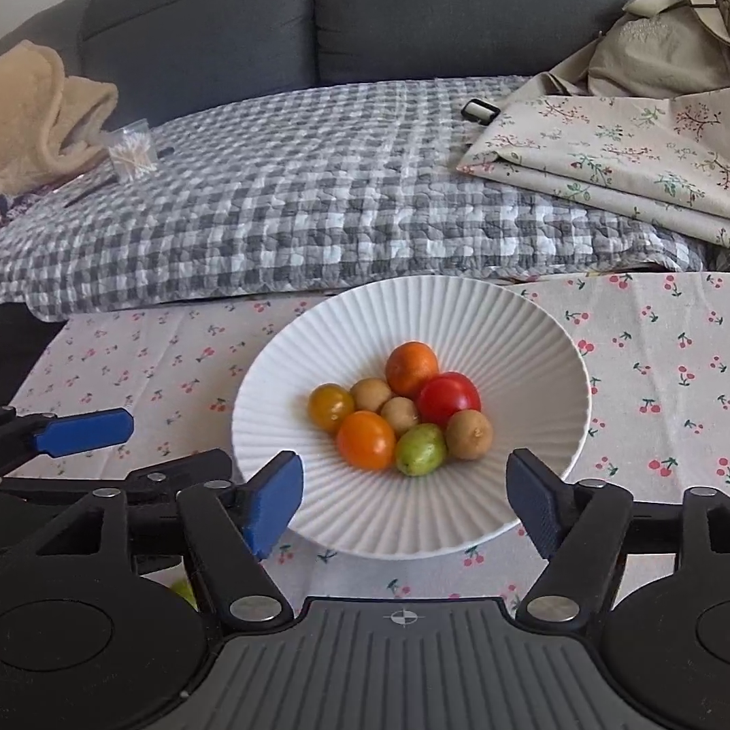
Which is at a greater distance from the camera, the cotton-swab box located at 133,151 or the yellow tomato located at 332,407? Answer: The cotton-swab box is deeper.
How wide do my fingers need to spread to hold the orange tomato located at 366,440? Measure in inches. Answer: roughly 1.5 in
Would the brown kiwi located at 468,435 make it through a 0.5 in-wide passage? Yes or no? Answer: No.
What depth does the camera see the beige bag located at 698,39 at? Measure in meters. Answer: Somewhere near 0.499 m.
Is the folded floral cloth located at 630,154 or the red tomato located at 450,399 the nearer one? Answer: The closer one is the red tomato.
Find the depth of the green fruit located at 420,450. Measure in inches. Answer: The camera is 11.0 in from the green fruit located at 420,450.
